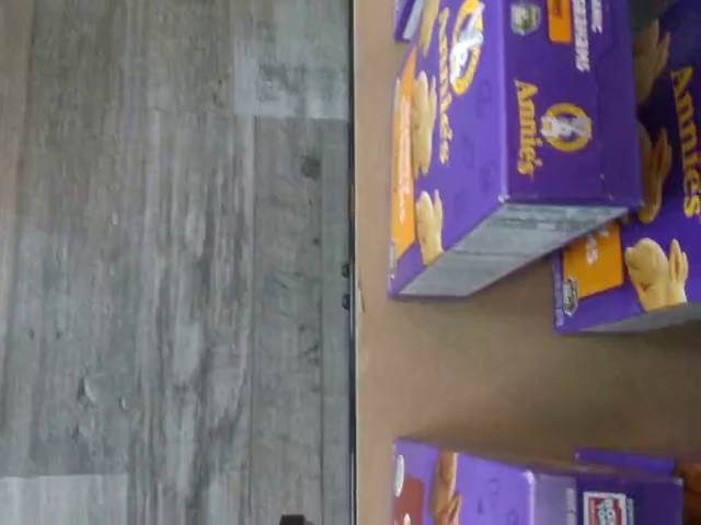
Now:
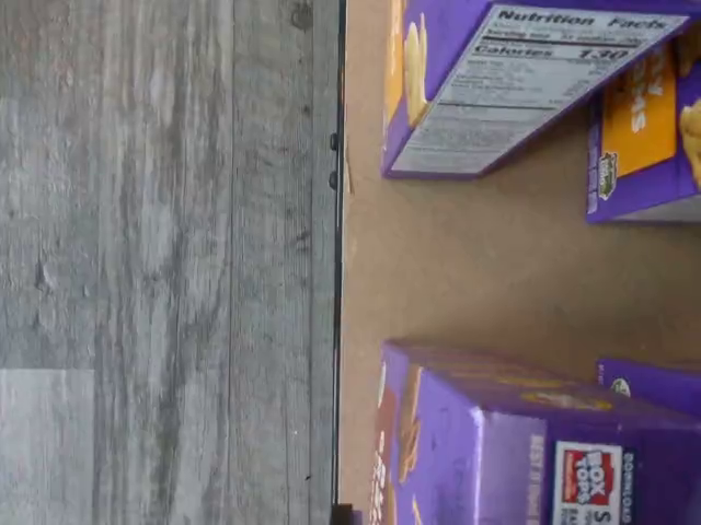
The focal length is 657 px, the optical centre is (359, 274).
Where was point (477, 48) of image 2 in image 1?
[488, 224]
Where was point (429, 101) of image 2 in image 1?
[446, 250]
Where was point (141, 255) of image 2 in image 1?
[173, 368]
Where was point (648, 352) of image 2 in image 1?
[614, 442]
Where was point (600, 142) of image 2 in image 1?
[562, 269]
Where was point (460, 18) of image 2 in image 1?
[476, 204]
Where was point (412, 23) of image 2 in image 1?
[424, 192]
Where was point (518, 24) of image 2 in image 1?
[518, 213]
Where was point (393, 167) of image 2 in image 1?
[401, 292]
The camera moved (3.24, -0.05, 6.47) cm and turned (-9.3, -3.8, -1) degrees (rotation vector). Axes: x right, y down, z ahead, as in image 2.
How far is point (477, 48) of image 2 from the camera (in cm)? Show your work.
Match in image 1: (488, 224)
Lens distortion: small
Corrected for the turn = (488, 224) rotated by (9.3, 3.8, 1) degrees = (540, 115)
Parallax in y = 115 − 48 = 67 px
Pixels from centre = 115 − 274 = -159 px
Depth = (focal length × move down − pixels from centre × move ahead) / parallax = (657 × (-0.05) − (-159) × 6.47) / 67 = (-32.85 − (-1028.73)) / 67 = 995.88 / 67 = 14.9 cm
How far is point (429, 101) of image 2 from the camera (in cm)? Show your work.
Match in image 1: (446, 250)
Lens distortion: small
Corrected for the turn = (446, 250) rotated by (9.3, 3.8, 1) degrees = (494, 143)
Parallax in x = 494 − 429 = 65 px
Pixels from centre = 494 − 359 = 135 px
Depth = (focal length × move right − pixels from centre × move ahead) / parallax = (657 × 3.24 − 135 × 6.47) / 65 = (2128.68 − 873.45) / 65 = 1255.23 / 65 = 19.3 cm
